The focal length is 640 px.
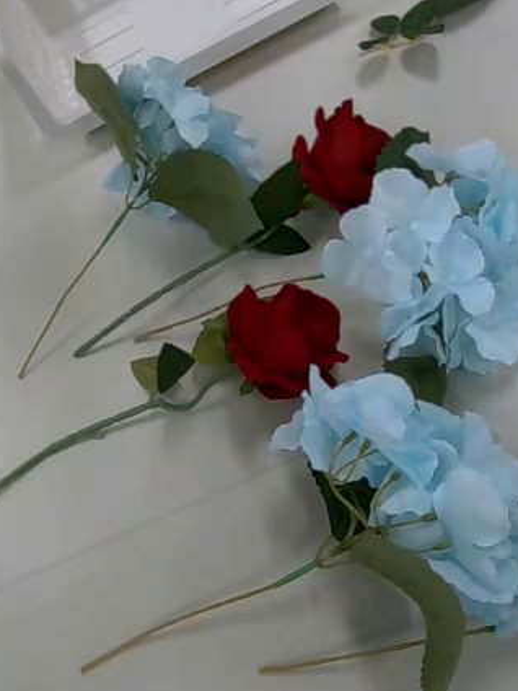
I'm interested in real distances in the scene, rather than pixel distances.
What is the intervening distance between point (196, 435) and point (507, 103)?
372 millimetres

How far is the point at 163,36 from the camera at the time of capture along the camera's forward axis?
0.76 meters

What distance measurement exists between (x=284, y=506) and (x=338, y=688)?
0.373 feet

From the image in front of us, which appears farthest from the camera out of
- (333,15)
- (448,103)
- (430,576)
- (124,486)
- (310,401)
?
(333,15)

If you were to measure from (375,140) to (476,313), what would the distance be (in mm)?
176

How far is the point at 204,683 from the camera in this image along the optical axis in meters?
0.37

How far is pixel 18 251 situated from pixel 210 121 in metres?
0.27

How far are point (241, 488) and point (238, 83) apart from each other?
0.44m

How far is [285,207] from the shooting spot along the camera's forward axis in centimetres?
51.5

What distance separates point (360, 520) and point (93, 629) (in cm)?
20.3

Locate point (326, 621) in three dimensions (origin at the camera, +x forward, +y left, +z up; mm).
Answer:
(366, -40, -162)

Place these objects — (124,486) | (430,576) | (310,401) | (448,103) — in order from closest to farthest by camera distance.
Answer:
1. (430,576)
2. (310,401)
3. (124,486)
4. (448,103)

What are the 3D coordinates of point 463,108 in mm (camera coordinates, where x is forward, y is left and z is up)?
(557, -172, 199)

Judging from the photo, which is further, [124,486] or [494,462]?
[124,486]

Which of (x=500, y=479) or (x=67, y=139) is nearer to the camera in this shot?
(x=500, y=479)

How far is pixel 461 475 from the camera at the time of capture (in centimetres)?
30.4

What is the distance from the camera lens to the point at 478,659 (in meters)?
0.33

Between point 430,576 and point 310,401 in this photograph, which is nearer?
point 430,576

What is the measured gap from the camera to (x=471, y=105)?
0.56m

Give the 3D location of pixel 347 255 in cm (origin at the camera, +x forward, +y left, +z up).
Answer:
(41.0, -5.6, 5.6)

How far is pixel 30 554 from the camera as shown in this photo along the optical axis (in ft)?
1.48

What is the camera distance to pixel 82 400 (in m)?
0.52

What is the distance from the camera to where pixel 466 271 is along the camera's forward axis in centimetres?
37.6
